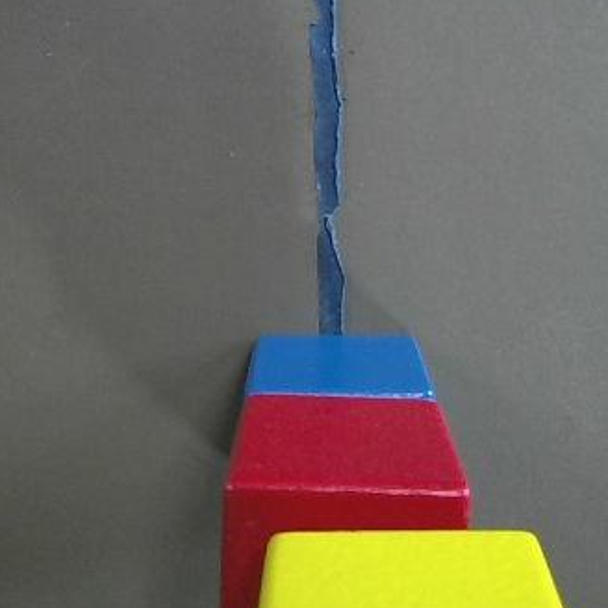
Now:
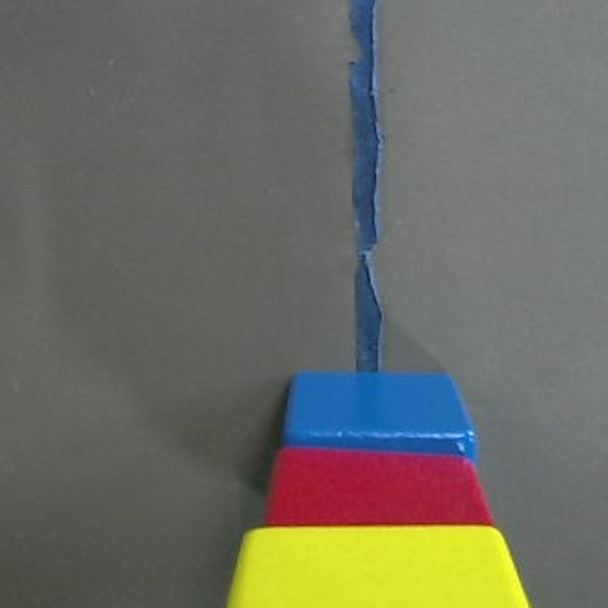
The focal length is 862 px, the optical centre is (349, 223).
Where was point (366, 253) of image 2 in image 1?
[327, 215]
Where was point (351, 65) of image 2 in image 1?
[311, 27]
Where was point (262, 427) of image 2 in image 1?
[225, 390]
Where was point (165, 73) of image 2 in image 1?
[123, 34]
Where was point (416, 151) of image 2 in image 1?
[376, 113]
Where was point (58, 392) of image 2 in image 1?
[19, 356]
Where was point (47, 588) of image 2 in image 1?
[12, 552]
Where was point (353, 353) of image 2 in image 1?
[315, 316]
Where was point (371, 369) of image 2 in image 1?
[333, 332]
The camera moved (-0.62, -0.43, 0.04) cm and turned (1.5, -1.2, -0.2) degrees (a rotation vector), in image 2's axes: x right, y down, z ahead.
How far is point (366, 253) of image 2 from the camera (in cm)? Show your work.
In image 1: (327, 215)
Lens distortion: small
With the camera's turn undone = (327, 215) rotated by (-1.5, 1.2, 0.2) degrees = (345, 238)
Disparity in x = 345 − 366 = -21 px
Pixels from centre = 345 − 349 = -4 px
Depth = (focal length × move right − pixels from centre × move ahead) / disparity = (862 × (-0.62) − (-4) × 0.04) / (-21) = (-534.44 − (-0.16)) / (-21) = -534.28 / (-21) = 25.4 cm
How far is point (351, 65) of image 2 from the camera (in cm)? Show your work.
In image 1: (311, 27)
Lens distortion: small
With the camera's turn undone = (311, 27) rotated by (-1.5, 1.2, 0.2) degrees = (330, 51)
Disparity in x = 330 − 351 = -21 px
Pixels from centre = 330 − 349 = -19 px
Depth = (focal length × move right − pixels from centre × move ahead) / disparity = (862 × (-0.62) − (-19) × 0.04) / (-21) = (-534.44 − (-0.76)) / (-21) = -533.68 / (-21) = 25.4 cm
